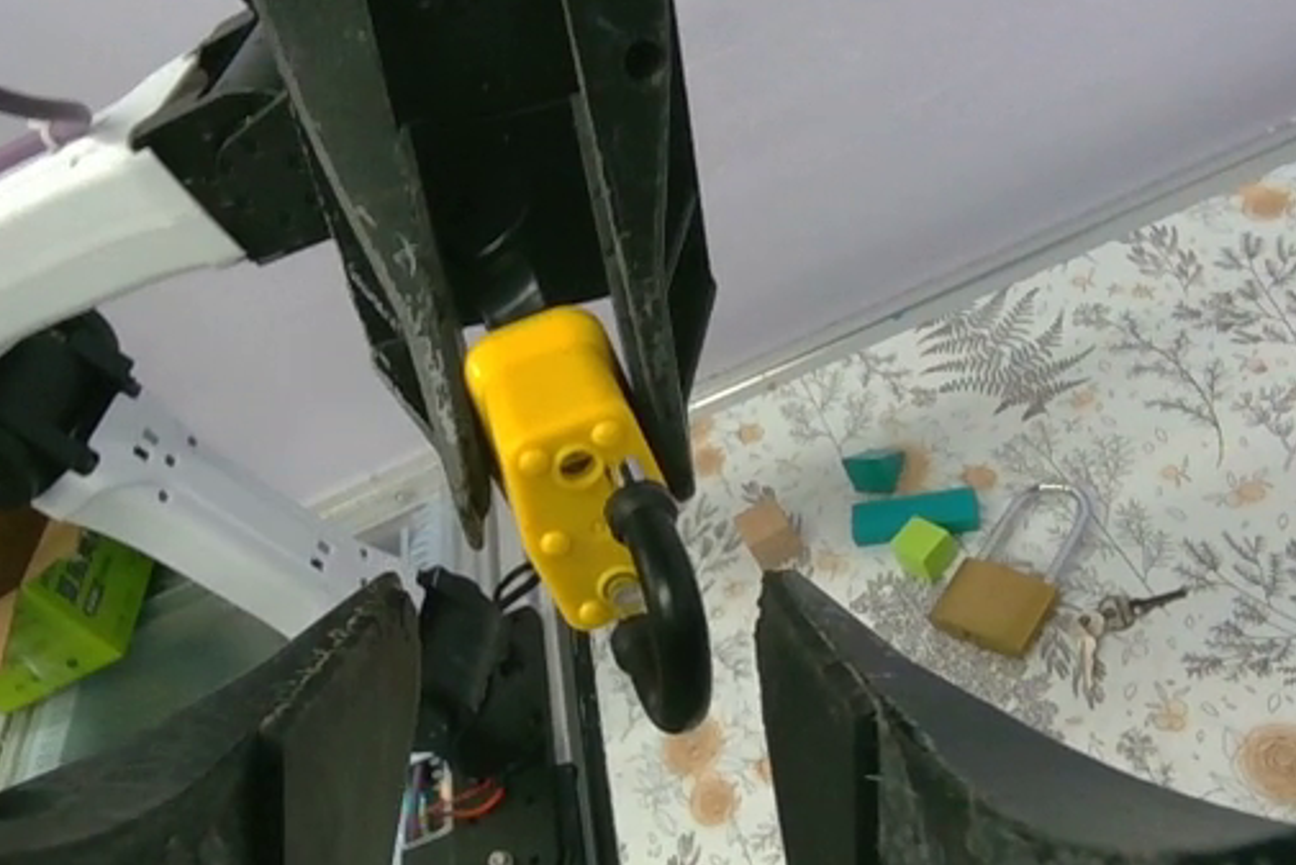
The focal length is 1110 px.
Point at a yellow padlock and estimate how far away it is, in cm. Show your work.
Location: (540, 370)
Edge pixels: (506, 492), (644, 443)
Size in pixels = √((644 − 506)² + (492 − 443)²) = 146 px
Actual size ≈ 2.4 cm
Distance = focal length × actual size ÷ size in pixels = 1110 × 2.4 ÷ 146 = 18.2 cm
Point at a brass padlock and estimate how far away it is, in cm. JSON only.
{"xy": [994, 607], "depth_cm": 61.1}
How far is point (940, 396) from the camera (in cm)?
74.4
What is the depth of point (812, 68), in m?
0.754
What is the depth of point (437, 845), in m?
0.688
